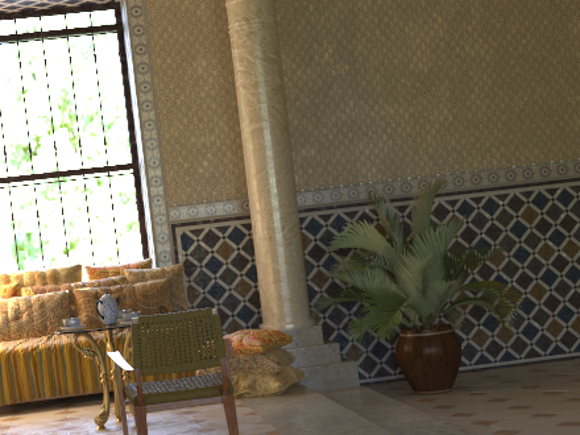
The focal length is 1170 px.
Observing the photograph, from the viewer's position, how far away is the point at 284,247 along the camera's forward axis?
1384cm

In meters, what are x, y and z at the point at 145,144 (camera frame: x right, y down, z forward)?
(-1.80, -0.91, 14.49)

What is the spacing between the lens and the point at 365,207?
49.2ft

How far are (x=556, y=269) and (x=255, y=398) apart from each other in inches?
205

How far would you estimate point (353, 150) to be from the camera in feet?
49.2

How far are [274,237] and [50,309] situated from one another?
277cm

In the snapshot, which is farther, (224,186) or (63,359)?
(224,186)

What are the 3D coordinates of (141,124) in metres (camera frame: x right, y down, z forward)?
(-1.85, -1.16, 14.49)

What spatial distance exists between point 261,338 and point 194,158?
3.16 m

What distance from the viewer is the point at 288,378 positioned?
12.4 metres

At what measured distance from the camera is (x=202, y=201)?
1461 centimetres

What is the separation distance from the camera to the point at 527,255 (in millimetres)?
15378

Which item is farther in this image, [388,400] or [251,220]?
[251,220]

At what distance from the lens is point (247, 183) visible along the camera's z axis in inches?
554

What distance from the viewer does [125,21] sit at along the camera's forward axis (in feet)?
48.4

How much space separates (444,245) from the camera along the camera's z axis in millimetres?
13494

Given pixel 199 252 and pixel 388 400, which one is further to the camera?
pixel 199 252

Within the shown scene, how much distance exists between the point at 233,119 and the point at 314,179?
127 cm

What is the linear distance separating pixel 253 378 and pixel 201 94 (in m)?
4.12

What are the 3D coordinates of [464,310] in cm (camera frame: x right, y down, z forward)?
(221, 119, 1519)

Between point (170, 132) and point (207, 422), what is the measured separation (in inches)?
193
